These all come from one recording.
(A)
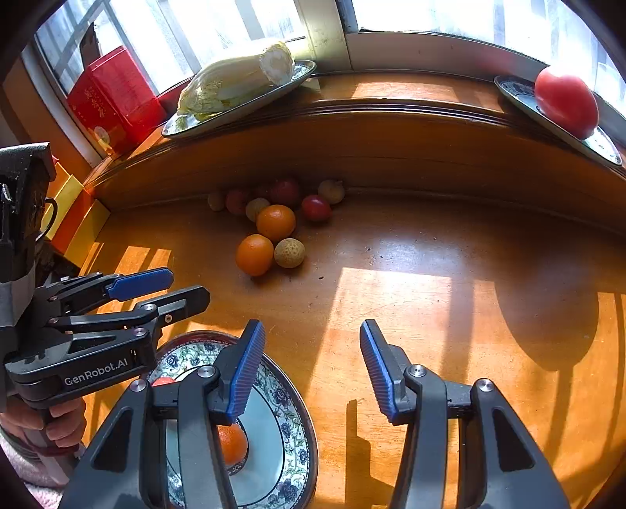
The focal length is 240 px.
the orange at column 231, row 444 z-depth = 4.3 in.
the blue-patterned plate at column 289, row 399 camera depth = 5.4 in.
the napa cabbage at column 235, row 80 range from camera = 5.6 in.
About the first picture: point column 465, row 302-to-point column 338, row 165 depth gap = 2.2 in.
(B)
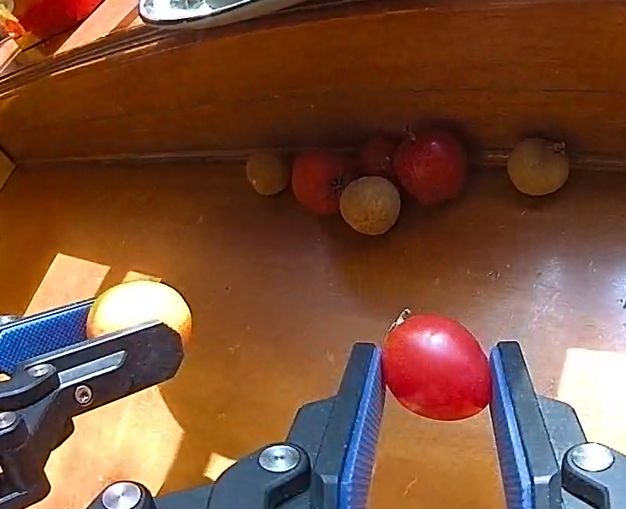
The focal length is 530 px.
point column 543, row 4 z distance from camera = 5.9 in.
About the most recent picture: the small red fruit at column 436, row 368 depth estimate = 4.3 in.
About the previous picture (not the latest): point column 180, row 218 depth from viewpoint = 11.5 in.
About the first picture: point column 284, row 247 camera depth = 7.6 in.
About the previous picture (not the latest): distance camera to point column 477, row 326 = 5.6 in.
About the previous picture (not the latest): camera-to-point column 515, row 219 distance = 6.8 in.
